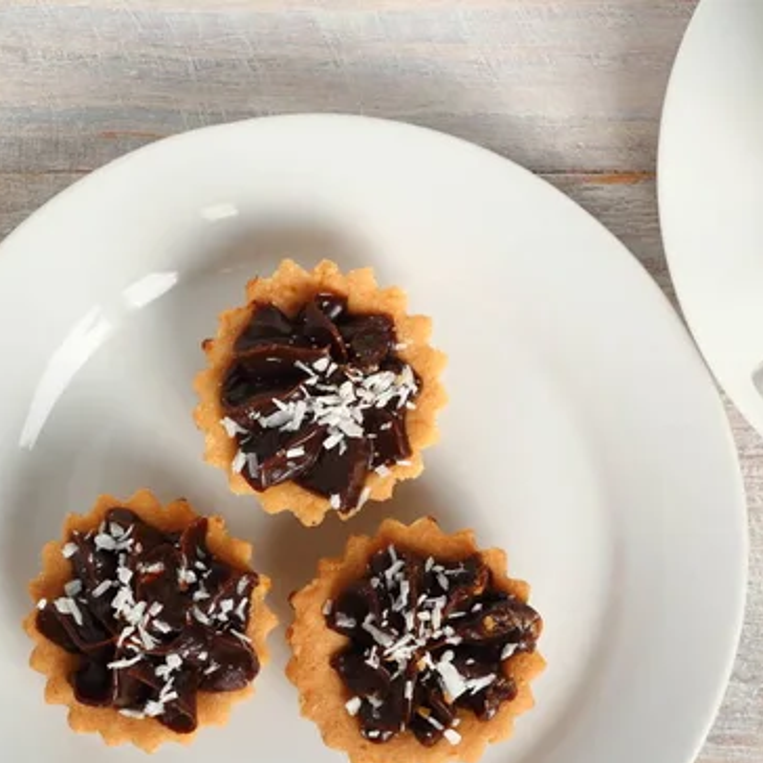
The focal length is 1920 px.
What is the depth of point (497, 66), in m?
0.48
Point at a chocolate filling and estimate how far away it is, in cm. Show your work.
Location: (151, 619)
Opposite edges: (70, 537), (223, 690)
Size in the image = √((223 − 70)² + (690 − 537)²) = 216 px
Actual size ≈ 5.1 cm
Depth = focal length × actual size / size in the image = 1920 × 5.1 / 216 = 45.3 cm
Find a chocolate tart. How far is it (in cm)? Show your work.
Location: (319, 393)
Opposite edges: (273, 512), (365, 269)
Size in the image = √((365 − 273)² + (512 − 269)²) = 260 px
Actual size ≈ 6.2 cm
Depth = focal length × actual size / size in the image = 1920 × 6.2 / 260 = 45.8 cm
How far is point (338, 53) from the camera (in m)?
0.48
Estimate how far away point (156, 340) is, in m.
0.48
